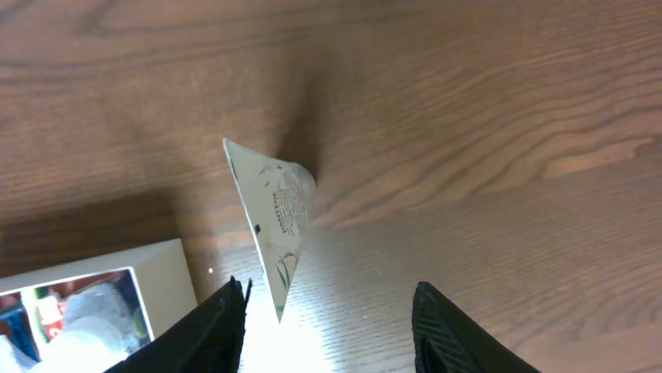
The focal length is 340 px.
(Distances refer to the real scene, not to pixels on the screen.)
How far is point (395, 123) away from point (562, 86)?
0.175 metres

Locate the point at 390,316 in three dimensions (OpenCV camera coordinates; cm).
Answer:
(6.6, 13.8, 35.1)

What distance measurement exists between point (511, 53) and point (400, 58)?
0.112 meters

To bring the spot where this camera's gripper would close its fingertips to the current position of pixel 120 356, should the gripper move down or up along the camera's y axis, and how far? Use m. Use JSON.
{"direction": "down", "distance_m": 0.082}

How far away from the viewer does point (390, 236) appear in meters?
0.344

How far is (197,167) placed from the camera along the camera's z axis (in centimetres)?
33.3

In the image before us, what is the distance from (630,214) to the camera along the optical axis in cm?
35.0

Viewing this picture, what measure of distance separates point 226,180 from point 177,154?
0.054 m

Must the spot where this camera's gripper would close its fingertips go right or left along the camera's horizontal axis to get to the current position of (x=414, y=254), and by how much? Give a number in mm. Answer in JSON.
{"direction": "right", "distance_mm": 89}

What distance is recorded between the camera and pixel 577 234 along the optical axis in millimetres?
350

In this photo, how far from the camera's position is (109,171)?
1.083ft

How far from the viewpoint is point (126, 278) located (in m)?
0.251

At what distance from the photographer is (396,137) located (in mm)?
337

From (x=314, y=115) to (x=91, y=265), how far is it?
0.240 meters

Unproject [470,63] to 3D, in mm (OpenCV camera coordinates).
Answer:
(142, -121, 333)

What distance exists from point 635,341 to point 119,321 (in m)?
0.501

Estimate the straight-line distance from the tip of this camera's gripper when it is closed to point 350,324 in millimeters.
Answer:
279

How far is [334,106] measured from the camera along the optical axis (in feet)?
1.091

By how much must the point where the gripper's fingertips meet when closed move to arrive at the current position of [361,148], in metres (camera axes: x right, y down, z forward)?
(0.034, -0.071, 0.242)

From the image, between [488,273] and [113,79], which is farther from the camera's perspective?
[488,273]

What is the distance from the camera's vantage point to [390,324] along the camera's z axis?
0.351 m

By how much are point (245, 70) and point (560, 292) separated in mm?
399

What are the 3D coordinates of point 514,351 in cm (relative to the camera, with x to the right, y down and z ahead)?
(20.1, 17.9, 35.7)
